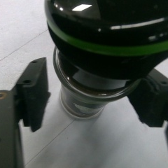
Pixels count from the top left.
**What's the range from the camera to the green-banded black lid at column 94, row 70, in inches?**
Depth: 2.1 inches.

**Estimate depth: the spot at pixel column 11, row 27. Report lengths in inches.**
I'd say 6.4 inches.

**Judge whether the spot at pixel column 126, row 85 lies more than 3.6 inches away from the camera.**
No

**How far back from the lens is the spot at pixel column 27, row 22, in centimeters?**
Estimated at 16.7 centimeters.

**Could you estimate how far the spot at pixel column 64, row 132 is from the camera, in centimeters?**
Depth: 13.1 centimeters.

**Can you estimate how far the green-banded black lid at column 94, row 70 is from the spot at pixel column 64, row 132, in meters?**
About 0.094 meters.

